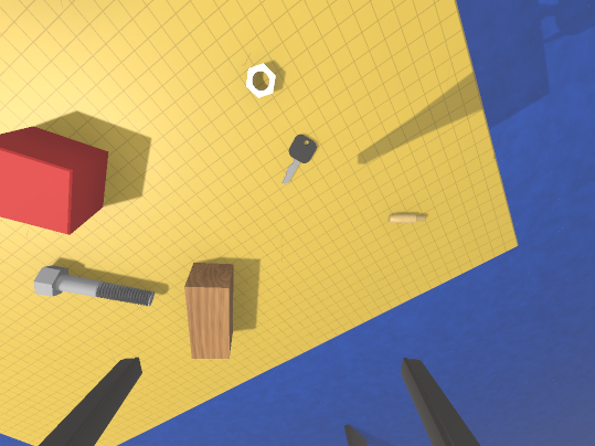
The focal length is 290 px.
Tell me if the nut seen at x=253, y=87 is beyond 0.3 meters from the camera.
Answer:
No
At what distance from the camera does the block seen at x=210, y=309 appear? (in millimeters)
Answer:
Around 267 millimeters.
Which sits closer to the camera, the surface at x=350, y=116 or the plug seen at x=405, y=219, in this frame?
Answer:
Closer: the surface at x=350, y=116
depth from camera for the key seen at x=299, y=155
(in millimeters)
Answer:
Roughly 243 millimeters.
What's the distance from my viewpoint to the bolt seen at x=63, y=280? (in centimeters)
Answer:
Roughly 26.2 centimeters.
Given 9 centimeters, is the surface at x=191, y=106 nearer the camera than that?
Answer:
No
